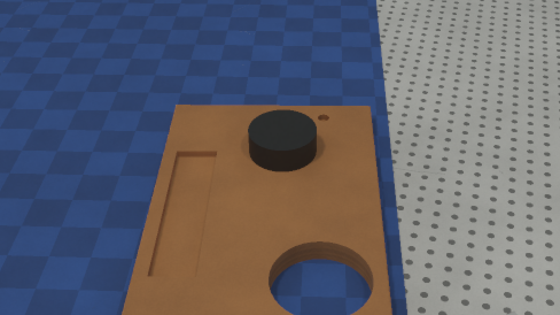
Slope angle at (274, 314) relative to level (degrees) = 0
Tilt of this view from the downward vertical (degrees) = 51
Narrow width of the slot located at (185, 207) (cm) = 2.0
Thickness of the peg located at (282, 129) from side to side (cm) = 3.4
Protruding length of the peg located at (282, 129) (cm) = 1.3
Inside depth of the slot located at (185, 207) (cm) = 0.4
